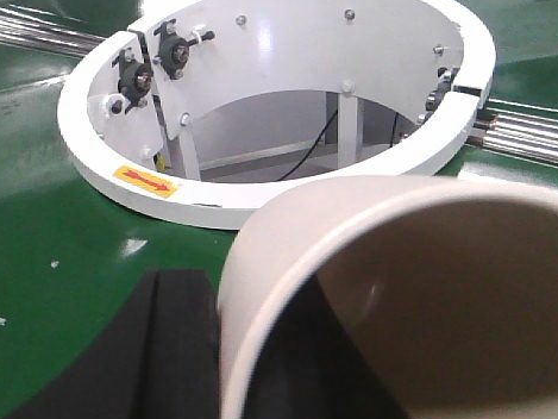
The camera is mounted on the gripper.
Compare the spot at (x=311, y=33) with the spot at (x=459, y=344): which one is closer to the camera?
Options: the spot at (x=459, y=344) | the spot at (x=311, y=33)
the spot at (x=459, y=344)
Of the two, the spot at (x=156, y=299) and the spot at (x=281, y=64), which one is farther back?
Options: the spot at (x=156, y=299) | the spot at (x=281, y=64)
the spot at (x=281, y=64)
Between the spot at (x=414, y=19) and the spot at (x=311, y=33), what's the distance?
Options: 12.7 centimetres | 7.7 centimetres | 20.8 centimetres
20.8 centimetres
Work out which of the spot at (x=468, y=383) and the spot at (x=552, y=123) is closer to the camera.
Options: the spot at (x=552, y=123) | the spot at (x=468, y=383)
the spot at (x=468, y=383)
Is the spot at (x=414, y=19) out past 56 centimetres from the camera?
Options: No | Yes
Yes
